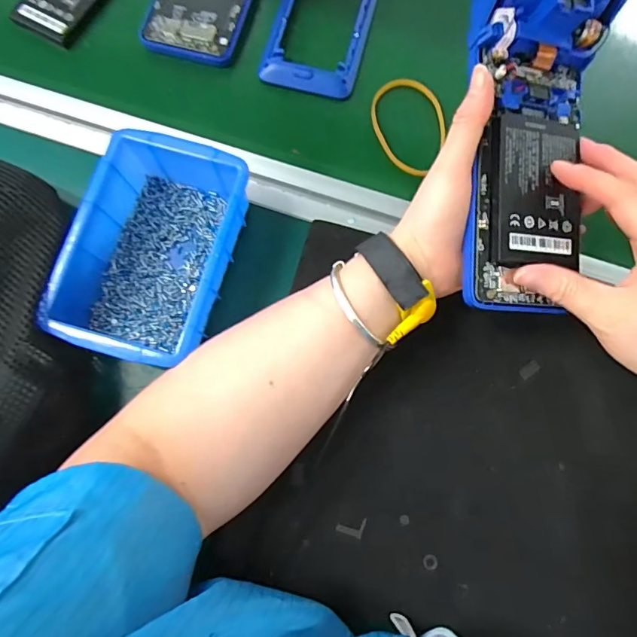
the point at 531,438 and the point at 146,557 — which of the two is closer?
the point at 146,557

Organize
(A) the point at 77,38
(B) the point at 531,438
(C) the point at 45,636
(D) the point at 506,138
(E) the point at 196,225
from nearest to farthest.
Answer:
1. (C) the point at 45,636
2. (D) the point at 506,138
3. (B) the point at 531,438
4. (E) the point at 196,225
5. (A) the point at 77,38

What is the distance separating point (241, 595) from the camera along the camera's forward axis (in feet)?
0.666

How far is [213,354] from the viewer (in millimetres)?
258

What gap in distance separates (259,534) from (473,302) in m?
0.201

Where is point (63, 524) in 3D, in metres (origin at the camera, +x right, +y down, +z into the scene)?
(-0.109, 0.088, 0.186)

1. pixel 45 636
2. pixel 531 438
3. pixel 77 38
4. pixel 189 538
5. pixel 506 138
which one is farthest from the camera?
pixel 77 38

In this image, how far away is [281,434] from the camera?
0.253 m

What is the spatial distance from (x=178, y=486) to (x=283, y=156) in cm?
25.8

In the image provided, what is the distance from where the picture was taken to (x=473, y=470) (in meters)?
0.300

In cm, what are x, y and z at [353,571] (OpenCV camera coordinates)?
(2.2, 16.2, 27.9)

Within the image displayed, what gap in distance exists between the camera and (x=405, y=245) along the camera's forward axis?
0.271 m

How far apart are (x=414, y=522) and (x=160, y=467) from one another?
0.560 ft

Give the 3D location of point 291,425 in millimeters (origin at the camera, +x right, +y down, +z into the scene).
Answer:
(-16, 63, 255)

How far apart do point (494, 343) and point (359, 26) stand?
0.293 m

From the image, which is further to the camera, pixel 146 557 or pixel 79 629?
pixel 146 557

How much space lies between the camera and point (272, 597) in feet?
0.719

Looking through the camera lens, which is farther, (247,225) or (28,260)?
(247,225)

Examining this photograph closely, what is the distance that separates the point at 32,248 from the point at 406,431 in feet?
0.921

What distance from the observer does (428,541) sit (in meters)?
0.288

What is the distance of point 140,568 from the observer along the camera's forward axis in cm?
19.3

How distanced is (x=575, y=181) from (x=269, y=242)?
0.208m

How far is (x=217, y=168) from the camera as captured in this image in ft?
1.007
